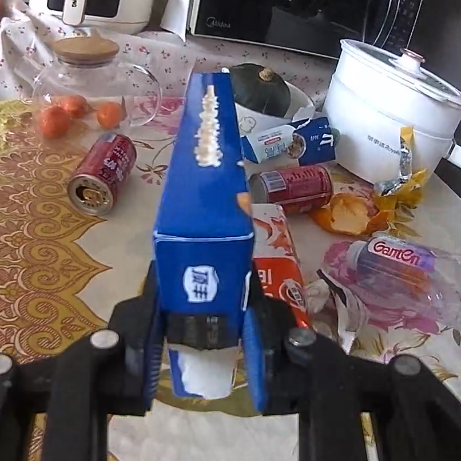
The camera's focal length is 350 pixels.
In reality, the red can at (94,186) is 1.7 inches wide.
